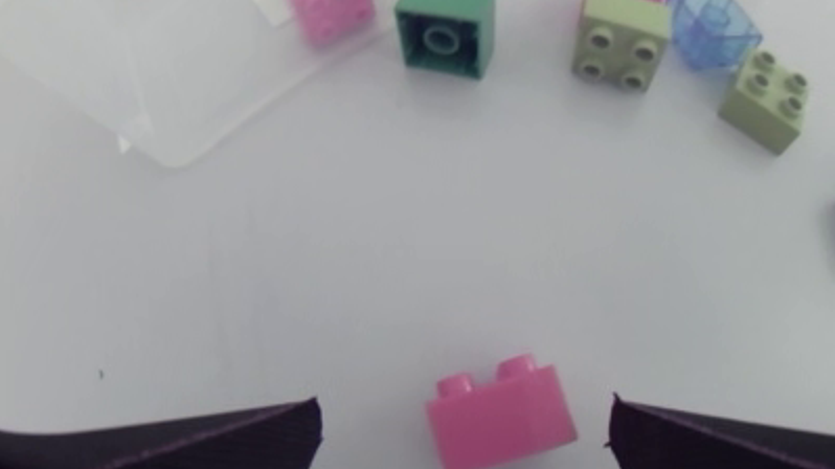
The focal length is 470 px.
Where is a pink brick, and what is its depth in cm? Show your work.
Position in the image: (499, 417)
Edge pixels: (431, 434), (563, 394)
Span in pixels = sqrt((563 - 431)**2 + (434 - 394)**2) = 138 px
True span ~ 3.2 cm
Distance = focal length * true span / span in pixels = 470 * 3.2 / 138 = 10.9 cm
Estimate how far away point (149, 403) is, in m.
0.139
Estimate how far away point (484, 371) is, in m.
0.139
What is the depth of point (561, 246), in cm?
14.8
